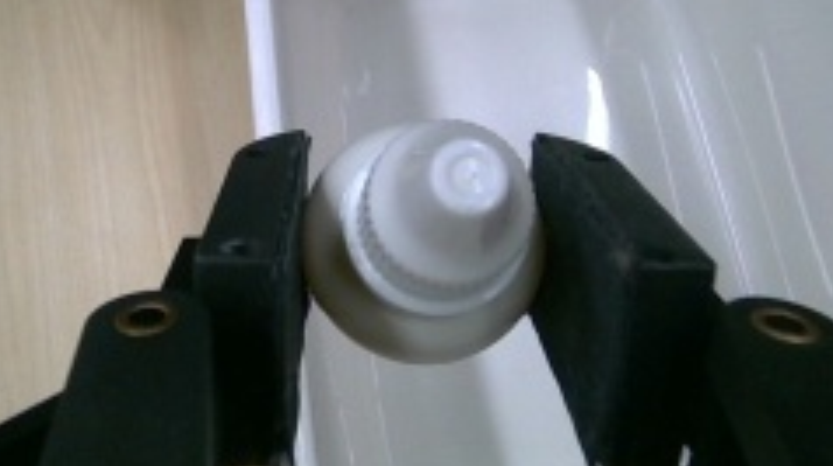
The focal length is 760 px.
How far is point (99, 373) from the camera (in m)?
0.062
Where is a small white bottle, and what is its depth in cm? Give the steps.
Pixel: (425, 240)
Endpoints: (423, 124), (423, 362)
Apparent size = 362 - 124 = 238 px
Real size ~ 2.8 cm
Distance = focal length * real size / apparent size = 760 * 2.8 / 238 = 8.9 cm
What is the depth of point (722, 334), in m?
0.069
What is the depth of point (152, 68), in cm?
35.2
